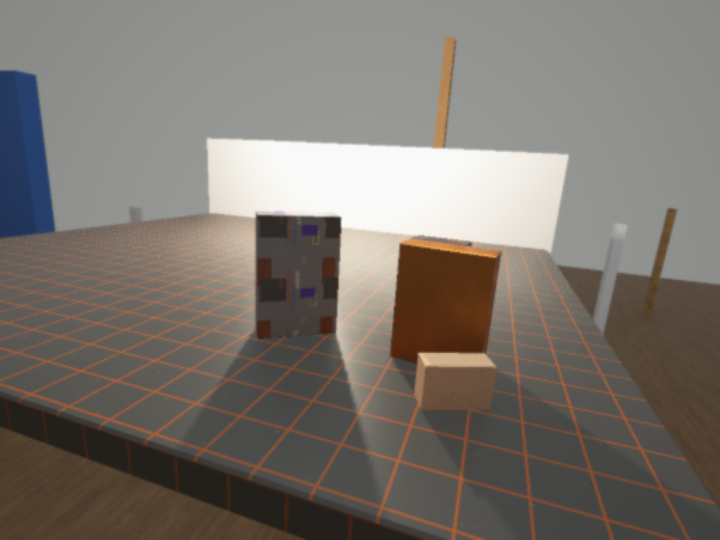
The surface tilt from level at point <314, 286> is 90°.
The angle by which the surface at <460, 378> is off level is 90°.
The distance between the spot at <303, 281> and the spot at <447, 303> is 14.0 cm.
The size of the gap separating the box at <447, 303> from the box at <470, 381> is 2.3 cm.
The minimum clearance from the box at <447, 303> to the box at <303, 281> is 6.7 cm.
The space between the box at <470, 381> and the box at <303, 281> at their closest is 12.8 cm.
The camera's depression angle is 14°.
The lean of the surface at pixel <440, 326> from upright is 0°.
